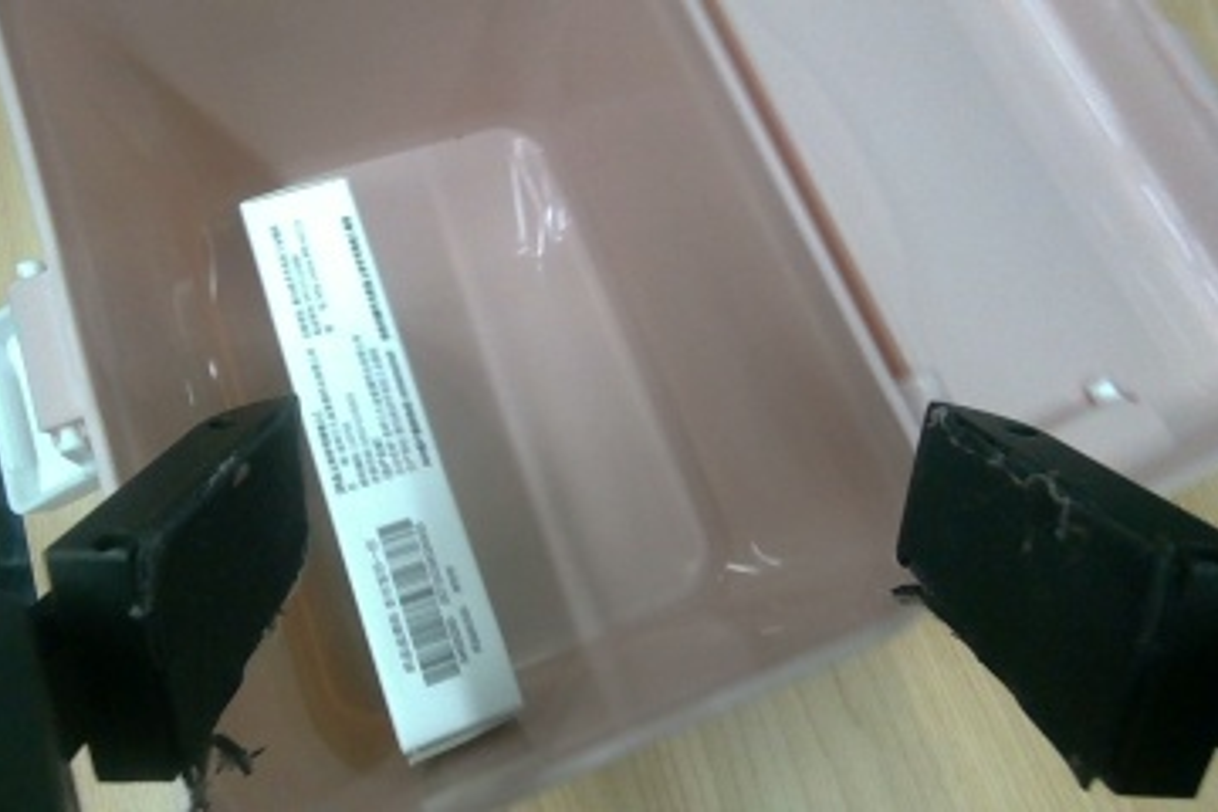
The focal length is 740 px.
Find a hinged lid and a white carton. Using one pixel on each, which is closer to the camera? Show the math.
Hinged lid: pixel (996, 187), depth: about 21.0 cm
White carton: pixel (380, 509), depth: about 17.1 cm
Comparison: 17.1 < 21.0
Closer to the camera: white carton
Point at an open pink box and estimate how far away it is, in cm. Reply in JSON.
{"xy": [830, 289], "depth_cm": 16.3}
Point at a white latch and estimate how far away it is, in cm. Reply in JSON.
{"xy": [15, 427], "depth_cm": 16.1}
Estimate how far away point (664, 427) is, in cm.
27.8
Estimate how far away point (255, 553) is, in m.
0.082
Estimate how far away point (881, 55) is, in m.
0.212
